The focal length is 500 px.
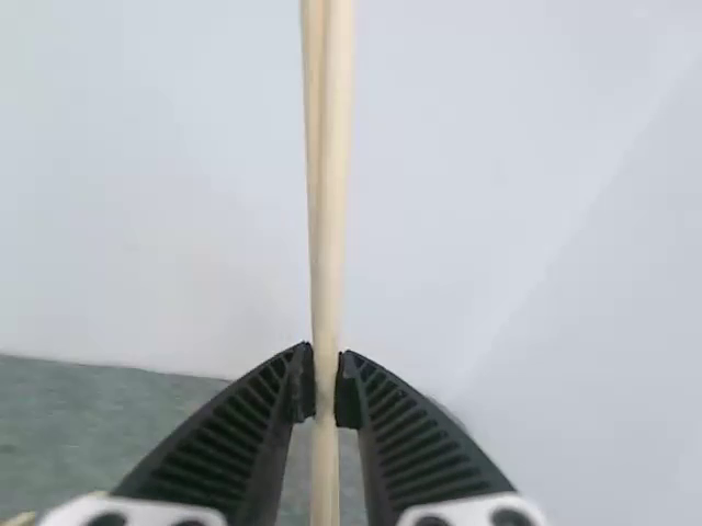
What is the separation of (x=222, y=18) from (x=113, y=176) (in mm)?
148

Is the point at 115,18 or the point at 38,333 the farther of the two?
the point at 38,333

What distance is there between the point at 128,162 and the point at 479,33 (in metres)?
0.294

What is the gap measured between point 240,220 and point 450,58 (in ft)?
0.733

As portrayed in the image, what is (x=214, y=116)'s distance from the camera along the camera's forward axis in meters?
0.387

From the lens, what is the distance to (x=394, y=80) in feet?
1.310

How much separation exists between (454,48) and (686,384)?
12.78 inches

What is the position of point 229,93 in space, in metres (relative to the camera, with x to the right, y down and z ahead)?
(-0.088, -0.124, 0.379)

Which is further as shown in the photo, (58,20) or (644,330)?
(644,330)

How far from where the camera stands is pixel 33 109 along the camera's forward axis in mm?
347

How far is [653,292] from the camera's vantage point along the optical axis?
42.9cm

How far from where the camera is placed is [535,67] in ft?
1.396

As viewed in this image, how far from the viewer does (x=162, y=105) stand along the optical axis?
373mm

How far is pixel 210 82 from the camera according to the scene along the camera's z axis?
0.371 meters

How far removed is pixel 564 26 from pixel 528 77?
1.80 inches

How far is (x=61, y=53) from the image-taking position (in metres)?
0.328

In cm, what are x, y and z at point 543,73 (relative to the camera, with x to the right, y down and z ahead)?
(17.1, -15.8, 43.1)

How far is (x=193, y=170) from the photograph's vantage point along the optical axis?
40.8 centimetres

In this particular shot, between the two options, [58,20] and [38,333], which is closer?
[58,20]

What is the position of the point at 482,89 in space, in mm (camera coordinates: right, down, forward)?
(116, -143, 425)

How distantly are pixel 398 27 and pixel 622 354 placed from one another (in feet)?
1.115
